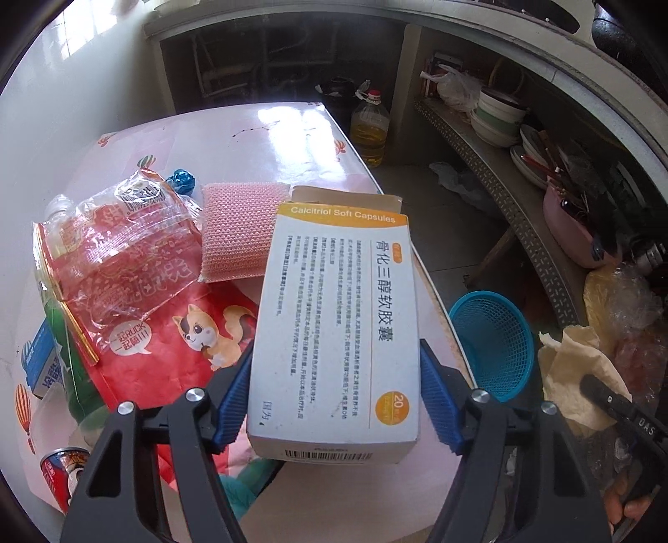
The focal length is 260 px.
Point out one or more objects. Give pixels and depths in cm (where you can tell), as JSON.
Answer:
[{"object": "clear wrapper", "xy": [117, 247]}, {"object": "red snack bag", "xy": [167, 343], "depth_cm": 13.7}, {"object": "blue foil ball", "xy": [182, 180], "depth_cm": 22.3}, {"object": "oil bottle", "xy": [370, 130], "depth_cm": 88.7}, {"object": "can", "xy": [63, 472]}, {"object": "table", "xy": [267, 138], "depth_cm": 31.7}]

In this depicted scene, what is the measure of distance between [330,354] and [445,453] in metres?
0.14

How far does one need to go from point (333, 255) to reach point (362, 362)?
0.05m

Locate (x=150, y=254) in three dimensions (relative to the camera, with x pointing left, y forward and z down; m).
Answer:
(0.127, 0.145, -0.019)

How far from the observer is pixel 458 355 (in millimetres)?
185

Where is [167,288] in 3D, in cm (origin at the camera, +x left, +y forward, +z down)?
(11.8, 15.4, 0.5)

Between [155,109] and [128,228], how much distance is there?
1.04m

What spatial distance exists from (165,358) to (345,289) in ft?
0.40

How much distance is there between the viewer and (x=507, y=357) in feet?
1.68

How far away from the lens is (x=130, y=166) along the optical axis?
0.29m

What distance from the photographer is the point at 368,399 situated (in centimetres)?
8.7

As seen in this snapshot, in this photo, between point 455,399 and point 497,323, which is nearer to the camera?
point 455,399

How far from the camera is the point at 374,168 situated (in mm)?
1028

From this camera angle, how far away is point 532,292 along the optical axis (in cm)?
63.0

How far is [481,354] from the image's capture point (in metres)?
0.60

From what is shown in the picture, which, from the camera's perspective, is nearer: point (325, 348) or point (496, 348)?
point (325, 348)

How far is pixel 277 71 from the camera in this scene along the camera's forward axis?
984 mm

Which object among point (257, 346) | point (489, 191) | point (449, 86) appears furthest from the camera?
point (449, 86)
